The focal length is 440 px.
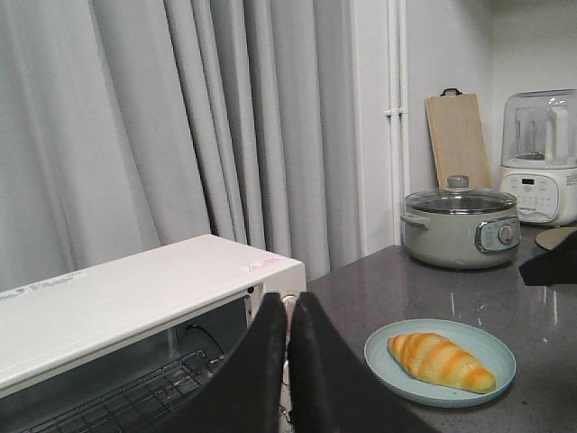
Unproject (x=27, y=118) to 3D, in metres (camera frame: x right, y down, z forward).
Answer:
(-0.360, -0.110, 0.618)

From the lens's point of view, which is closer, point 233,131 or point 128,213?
point 128,213

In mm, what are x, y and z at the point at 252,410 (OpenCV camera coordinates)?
(-5, 31, 65)

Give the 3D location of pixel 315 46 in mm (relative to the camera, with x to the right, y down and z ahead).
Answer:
(53, -309, 907)

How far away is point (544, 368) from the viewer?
61.3cm

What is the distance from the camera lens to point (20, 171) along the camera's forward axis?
607 mm

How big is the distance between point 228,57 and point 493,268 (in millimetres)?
691

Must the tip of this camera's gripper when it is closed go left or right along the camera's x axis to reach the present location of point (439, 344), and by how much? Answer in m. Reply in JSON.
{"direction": "right", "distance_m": 0.203}

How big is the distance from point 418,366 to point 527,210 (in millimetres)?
811

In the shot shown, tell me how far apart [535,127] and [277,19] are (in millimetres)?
826

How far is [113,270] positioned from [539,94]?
1210 mm

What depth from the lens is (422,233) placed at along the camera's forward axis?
3.218ft

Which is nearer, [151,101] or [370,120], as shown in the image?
[151,101]

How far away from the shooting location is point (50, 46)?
60.2 cm

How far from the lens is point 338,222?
1054 mm

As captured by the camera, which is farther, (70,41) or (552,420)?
(70,41)

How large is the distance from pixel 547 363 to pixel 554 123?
2.549 feet

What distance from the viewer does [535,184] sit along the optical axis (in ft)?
3.940

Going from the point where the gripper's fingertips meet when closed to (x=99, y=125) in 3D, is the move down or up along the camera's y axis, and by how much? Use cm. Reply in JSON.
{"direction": "up", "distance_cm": 13.6}

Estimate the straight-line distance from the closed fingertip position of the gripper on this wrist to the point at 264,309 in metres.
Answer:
0.019

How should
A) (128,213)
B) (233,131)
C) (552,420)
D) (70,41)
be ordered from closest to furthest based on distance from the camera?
1. (552,420)
2. (70,41)
3. (128,213)
4. (233,131)

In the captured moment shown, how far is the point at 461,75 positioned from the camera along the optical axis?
1323 millimetres

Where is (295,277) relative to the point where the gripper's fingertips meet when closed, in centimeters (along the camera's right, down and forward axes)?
(0.7, 5.6, 38.3)

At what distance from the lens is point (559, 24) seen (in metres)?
1.283

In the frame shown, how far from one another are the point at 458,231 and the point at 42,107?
2.584 feet

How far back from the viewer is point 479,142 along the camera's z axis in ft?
4.494

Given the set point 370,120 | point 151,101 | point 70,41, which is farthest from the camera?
point 370,120
